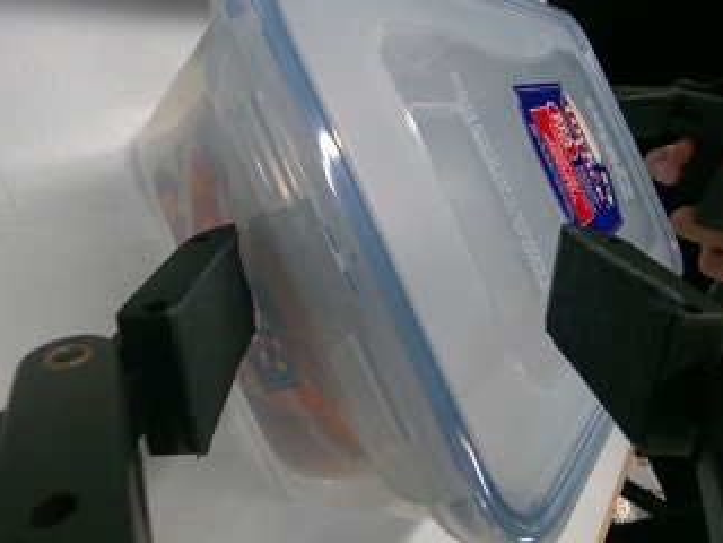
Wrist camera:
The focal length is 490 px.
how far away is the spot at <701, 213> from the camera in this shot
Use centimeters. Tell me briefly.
The spot at <701, 213> sits about 17.9 cm away.
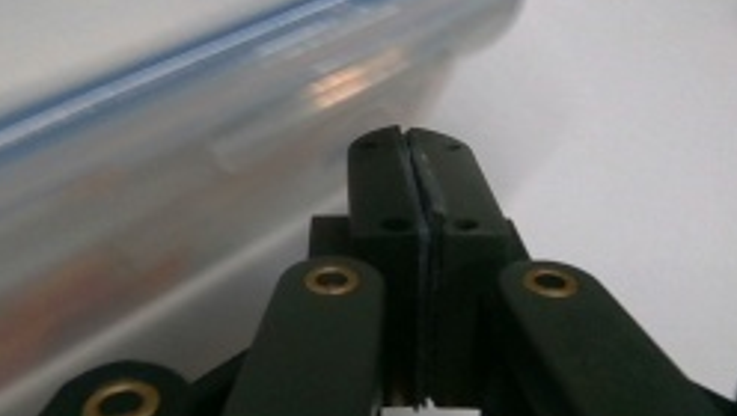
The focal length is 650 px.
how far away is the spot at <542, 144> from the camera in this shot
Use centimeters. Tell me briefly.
The spot at <542, 144> sits about 16.8 cm away.
